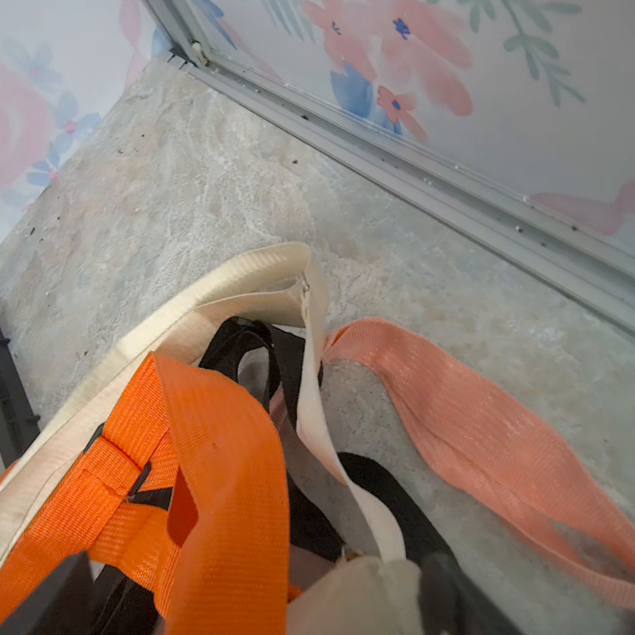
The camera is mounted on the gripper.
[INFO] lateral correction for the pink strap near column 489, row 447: Right.
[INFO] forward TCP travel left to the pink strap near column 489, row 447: 9.9 cm.
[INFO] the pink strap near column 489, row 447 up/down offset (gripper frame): Down 4.8 cm.
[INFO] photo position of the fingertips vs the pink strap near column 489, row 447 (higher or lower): Lower.
